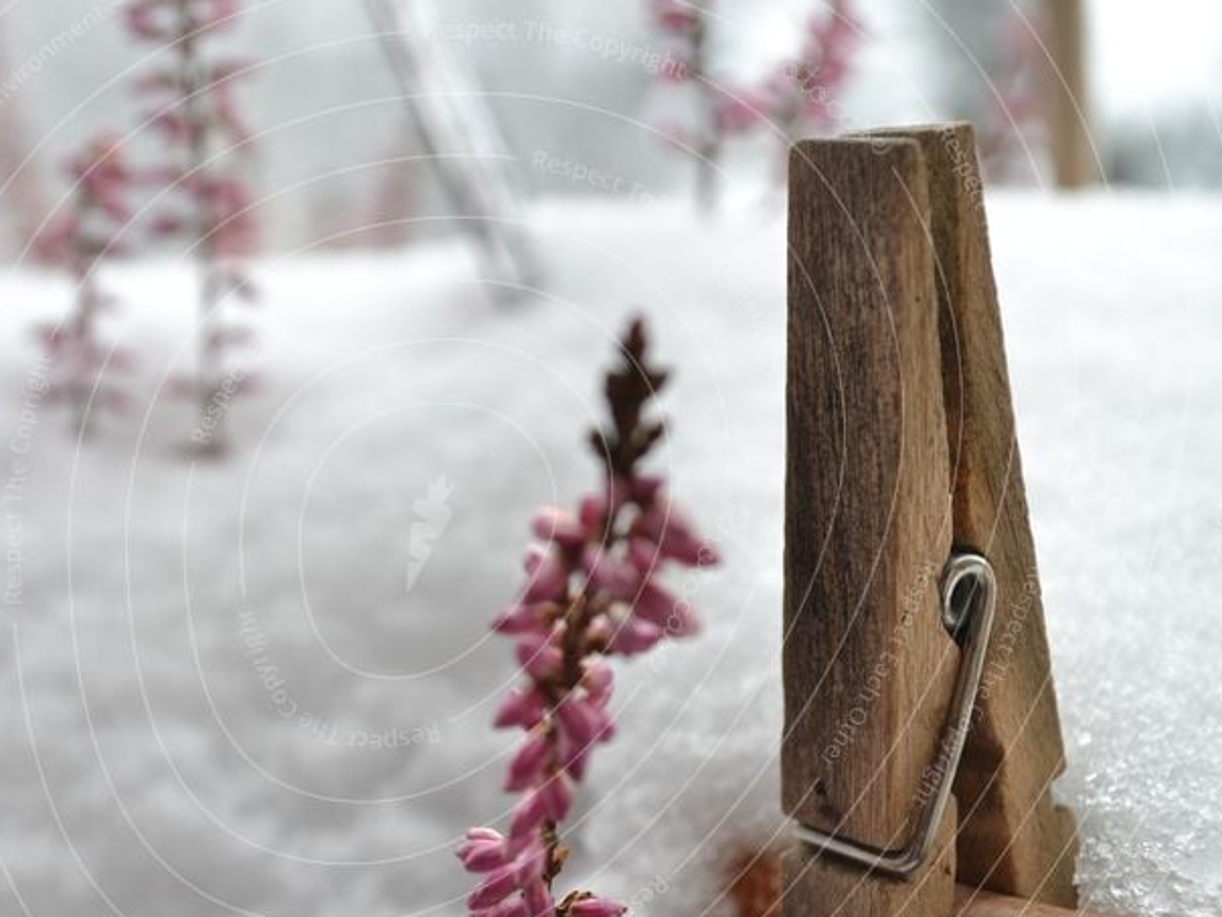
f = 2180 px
Tell me the actual length of the metal spring wire of peg at (941,774). Answer in m.
=> 0.025 m
Now find how far the pink heather flower at (569,729) is from the wooden clothes peg at (903,586). Answer in m.
=> 0.027 m
